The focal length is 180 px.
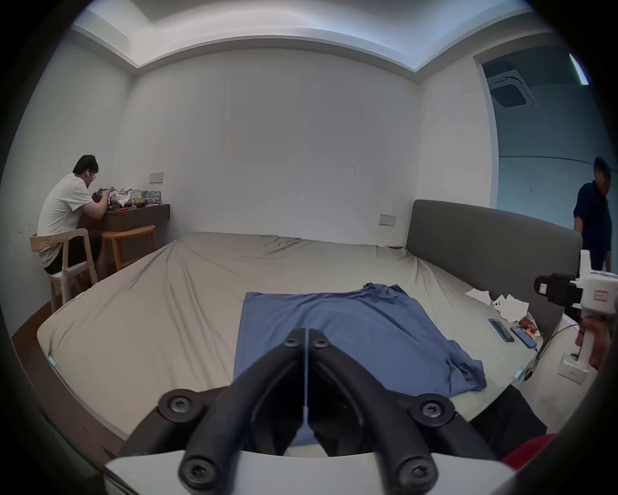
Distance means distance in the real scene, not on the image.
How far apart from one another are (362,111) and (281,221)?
4.012 ft

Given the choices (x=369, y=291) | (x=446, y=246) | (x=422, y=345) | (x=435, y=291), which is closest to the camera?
(x=422, y=345)

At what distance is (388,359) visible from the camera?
383 millimetres

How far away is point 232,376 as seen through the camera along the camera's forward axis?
29.7cm

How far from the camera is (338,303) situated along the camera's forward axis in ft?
2.092

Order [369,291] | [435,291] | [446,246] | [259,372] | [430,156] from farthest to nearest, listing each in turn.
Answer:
[430,156] > [446,246] > [435,291] > [369,291] > [259,372]

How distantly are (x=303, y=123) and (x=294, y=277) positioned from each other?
1245 millimetres

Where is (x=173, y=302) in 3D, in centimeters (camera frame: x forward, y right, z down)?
(47.5, -44.6, 17.7)

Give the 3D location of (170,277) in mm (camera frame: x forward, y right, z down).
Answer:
(619, -581, 122)

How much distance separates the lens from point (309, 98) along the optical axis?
121.8 cm

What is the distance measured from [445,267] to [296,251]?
108.8cm

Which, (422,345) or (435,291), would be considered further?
(435,291)

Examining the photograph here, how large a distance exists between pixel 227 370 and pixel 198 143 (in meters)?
1.657

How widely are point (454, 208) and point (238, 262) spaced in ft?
4.746

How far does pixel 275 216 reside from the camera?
1.472 m

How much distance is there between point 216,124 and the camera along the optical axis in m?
1.187

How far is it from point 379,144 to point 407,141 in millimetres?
328

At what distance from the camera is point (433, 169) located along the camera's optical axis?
4.237ft

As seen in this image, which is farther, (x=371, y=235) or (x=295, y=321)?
(x=371, y=235)

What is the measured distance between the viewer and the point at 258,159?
132.8cm

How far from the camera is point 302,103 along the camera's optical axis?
4.023 ft

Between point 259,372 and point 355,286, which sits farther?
point 355,286

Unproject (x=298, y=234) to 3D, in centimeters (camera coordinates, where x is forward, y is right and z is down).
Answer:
(153.4, -9.2, -11.7)
